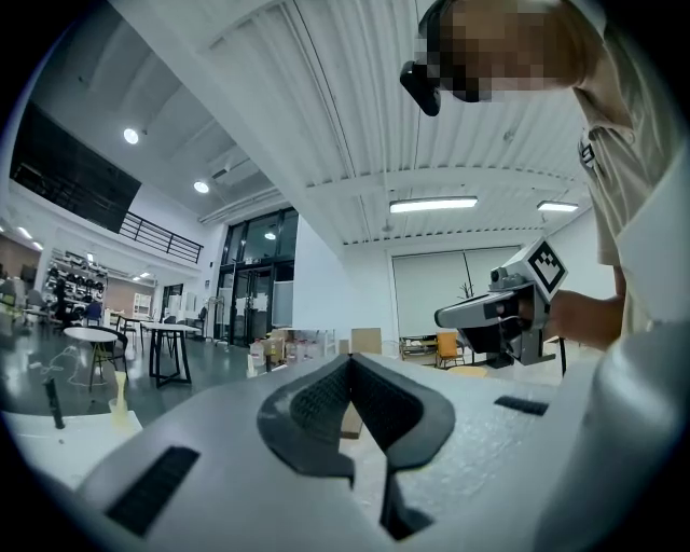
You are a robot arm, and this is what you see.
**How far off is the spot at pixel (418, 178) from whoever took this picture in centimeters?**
173

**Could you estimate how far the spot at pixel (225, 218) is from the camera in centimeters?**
543

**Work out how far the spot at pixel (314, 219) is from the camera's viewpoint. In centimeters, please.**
235

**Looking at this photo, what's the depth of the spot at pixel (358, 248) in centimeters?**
386

